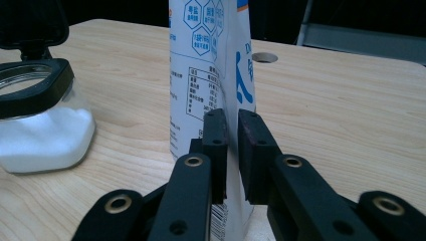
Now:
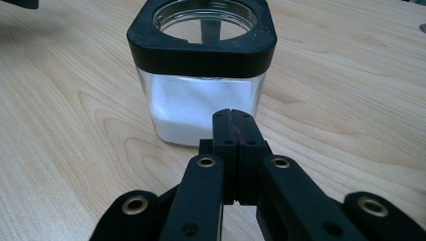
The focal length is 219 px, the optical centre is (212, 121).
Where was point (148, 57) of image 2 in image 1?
out of view
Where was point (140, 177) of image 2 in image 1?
out of view
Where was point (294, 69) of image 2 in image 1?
[144, 101]
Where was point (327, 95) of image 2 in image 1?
[161, 116]
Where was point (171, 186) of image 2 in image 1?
[9, 204]
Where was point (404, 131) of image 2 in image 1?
hidden
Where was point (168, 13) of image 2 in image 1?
out of view
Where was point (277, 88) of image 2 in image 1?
[125, 118]
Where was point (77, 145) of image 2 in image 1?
out of view
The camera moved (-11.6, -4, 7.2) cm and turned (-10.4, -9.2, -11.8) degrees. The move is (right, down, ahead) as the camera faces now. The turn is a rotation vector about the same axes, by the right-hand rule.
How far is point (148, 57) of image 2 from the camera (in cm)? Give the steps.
Same point in image 1: out of view, so can't triangulate
Estimated depth: about 9.9 cm
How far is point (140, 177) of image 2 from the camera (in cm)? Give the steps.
Same point in image 1: out of view, so can't triangulate
Estimated depth: about 14.2 cm
